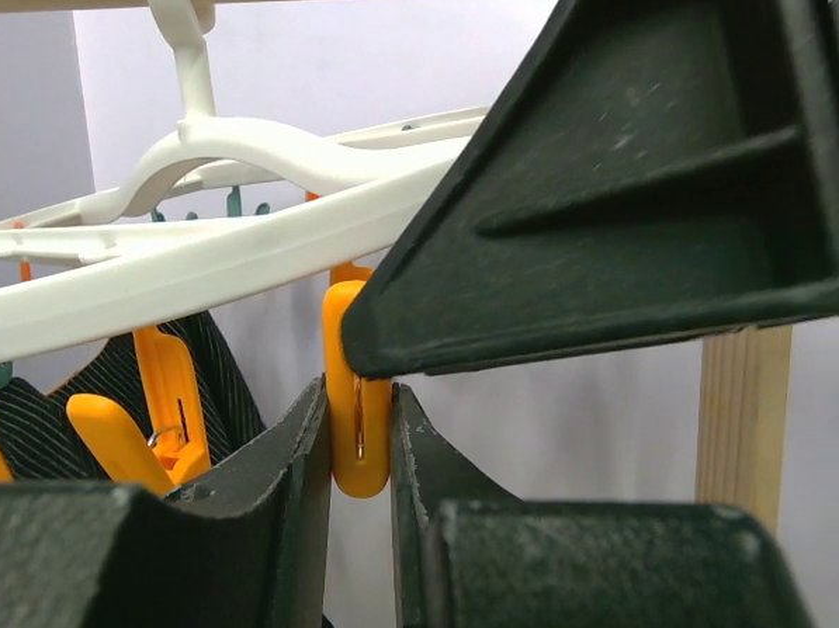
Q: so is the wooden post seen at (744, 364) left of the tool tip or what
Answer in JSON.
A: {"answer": false}
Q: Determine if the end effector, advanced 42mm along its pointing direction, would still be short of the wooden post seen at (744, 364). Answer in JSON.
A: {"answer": true}
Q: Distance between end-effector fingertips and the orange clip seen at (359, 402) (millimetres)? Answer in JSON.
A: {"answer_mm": 19}
